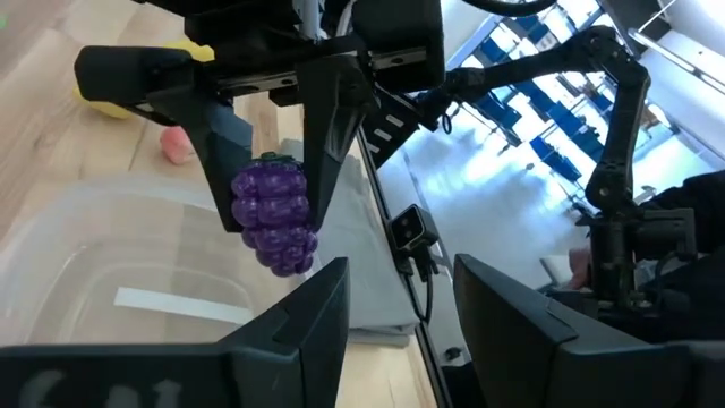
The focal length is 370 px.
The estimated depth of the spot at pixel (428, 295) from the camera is 40 cm.
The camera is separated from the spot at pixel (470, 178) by 367 cm.
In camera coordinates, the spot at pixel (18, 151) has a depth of 23 cm.
